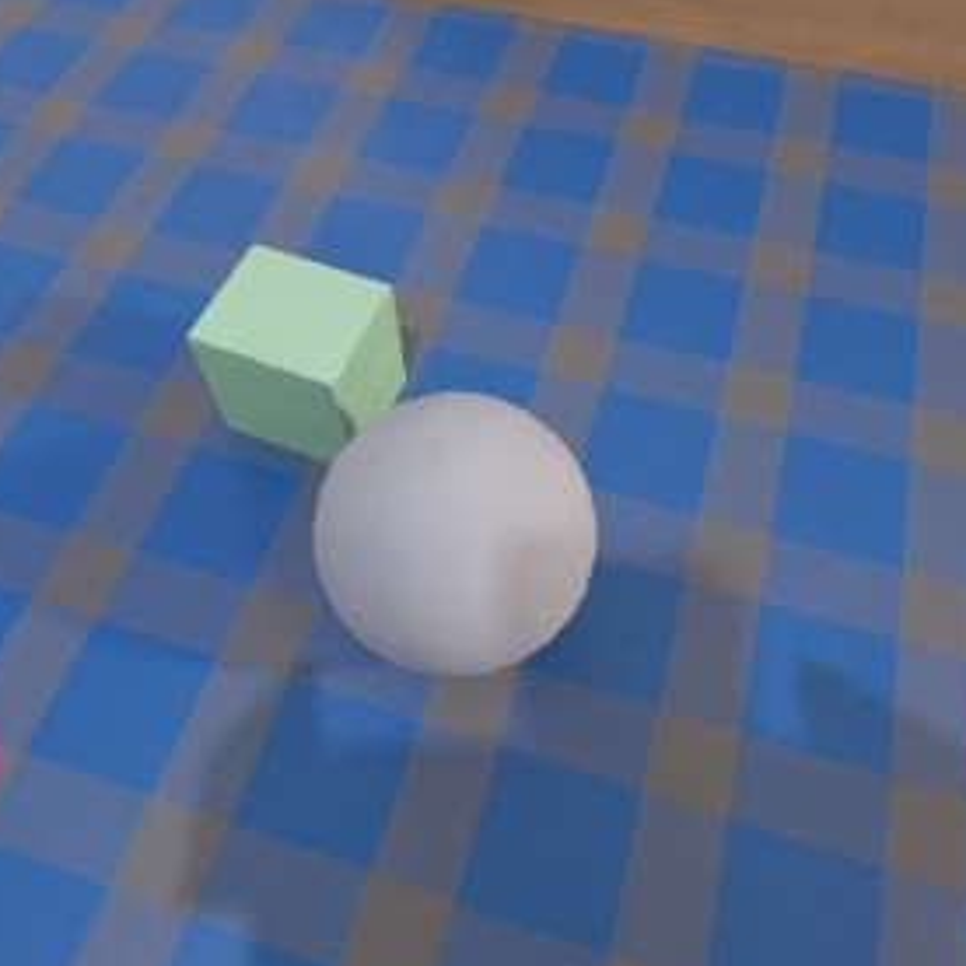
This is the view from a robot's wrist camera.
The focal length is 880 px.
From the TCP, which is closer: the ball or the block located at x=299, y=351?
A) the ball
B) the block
A
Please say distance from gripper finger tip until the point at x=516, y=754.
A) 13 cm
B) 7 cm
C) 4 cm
A
